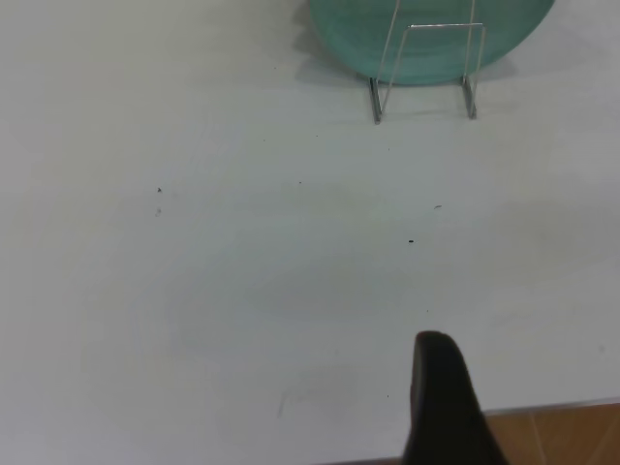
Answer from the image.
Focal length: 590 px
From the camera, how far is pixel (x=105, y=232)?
around 47.9 cm
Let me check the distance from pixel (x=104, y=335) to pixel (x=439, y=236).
around 26.6 cm
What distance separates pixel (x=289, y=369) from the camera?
around 42.7 cm
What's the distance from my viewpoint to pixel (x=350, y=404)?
around 41.5 cm
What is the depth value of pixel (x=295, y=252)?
around 46.8 cm
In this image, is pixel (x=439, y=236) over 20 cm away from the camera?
yes
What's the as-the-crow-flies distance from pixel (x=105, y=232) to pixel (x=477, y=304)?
around 29.7 cm
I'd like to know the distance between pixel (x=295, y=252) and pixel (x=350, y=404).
around 12.4 cm
